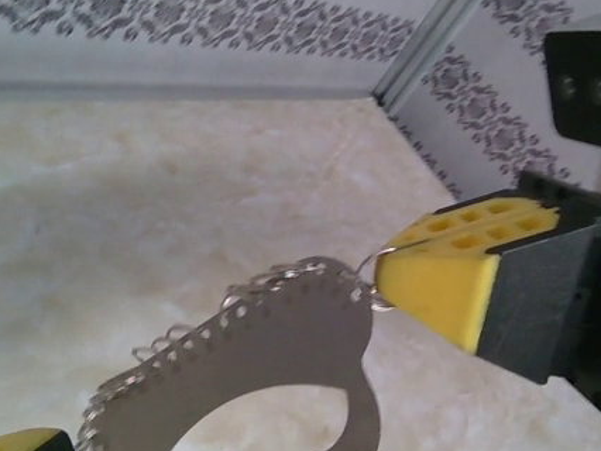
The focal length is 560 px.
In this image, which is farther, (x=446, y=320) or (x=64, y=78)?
(x=64, y=78)

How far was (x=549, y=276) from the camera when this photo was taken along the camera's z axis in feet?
0.561

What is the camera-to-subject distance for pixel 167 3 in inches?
20.46

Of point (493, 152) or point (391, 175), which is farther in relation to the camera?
point (493, 152)

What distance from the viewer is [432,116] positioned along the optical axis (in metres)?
0.818

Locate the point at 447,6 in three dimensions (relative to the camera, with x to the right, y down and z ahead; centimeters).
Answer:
(20.0, -29.6, 75.1)

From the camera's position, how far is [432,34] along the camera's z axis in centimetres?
77.5

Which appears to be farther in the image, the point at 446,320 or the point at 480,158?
the point at 480,158

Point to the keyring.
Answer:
(256, 409)

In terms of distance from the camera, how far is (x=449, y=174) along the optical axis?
0.811 meters

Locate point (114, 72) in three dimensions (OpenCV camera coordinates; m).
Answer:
(-0.174, -0.144, 0.547)

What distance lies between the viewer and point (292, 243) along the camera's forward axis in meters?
0.511

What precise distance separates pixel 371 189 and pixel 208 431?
35.8cm

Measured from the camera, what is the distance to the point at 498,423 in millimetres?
485

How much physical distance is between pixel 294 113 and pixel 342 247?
197 mm

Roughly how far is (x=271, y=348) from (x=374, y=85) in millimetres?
694

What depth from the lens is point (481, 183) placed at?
778 millimetres

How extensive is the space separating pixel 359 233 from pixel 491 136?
0.308 meters
